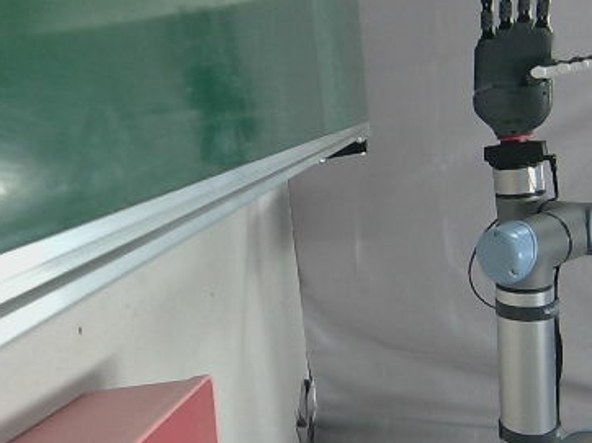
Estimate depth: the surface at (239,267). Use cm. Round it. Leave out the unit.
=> 112
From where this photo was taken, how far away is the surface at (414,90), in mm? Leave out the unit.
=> 1477
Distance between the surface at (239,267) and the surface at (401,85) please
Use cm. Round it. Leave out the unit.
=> 57
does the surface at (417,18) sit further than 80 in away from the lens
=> no
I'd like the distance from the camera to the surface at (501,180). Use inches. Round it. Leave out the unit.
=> 45
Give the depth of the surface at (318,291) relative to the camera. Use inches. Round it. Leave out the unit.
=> 63
